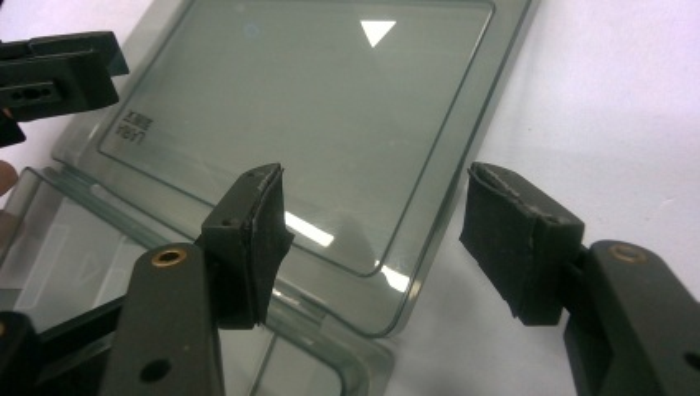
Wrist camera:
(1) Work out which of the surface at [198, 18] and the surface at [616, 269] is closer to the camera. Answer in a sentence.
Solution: The surface at [616, 269] is closer.
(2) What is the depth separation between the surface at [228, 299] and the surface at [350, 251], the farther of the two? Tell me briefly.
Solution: Something like 57 millimetres.
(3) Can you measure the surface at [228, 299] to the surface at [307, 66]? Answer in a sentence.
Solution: That's roughly 118 millimetres.
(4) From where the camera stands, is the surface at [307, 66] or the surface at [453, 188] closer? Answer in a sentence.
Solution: The surface at [453, 188] is the nearer one.
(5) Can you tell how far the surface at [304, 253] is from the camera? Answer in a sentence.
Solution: I'd say 140 millimetres.
